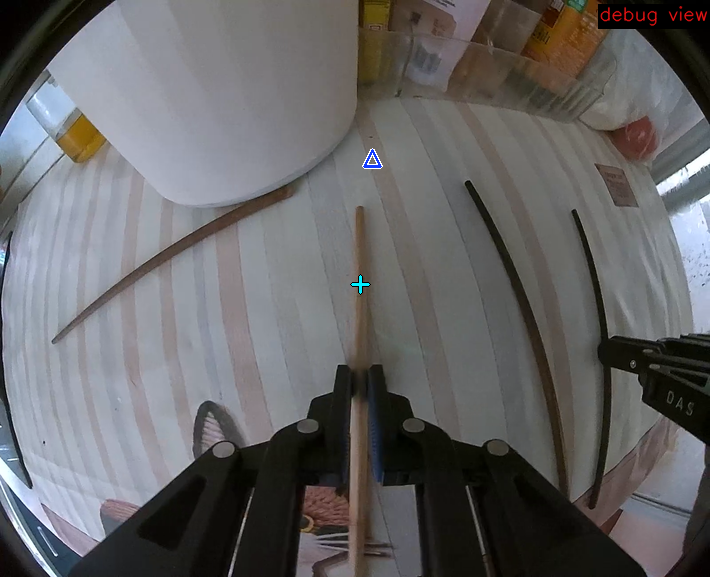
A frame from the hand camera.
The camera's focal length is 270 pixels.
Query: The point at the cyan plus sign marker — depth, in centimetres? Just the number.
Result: 13.8
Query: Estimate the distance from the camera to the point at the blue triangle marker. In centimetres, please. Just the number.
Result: 15.6
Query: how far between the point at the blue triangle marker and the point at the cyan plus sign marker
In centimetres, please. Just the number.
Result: 8.5
